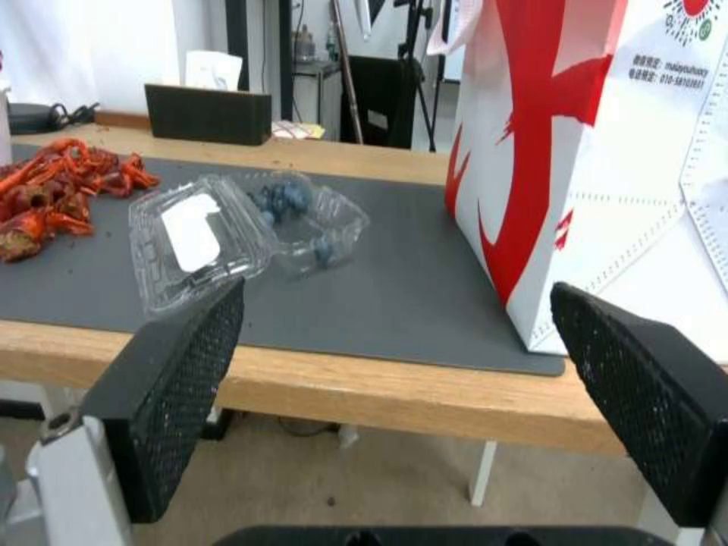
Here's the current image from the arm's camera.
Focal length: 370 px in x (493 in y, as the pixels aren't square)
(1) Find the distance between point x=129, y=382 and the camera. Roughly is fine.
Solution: 0.08m
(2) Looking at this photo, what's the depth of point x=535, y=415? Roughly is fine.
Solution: 0.23m
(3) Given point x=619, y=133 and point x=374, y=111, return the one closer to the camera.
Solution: point x=619, y=133
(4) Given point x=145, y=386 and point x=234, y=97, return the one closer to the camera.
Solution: point x=145, y=386
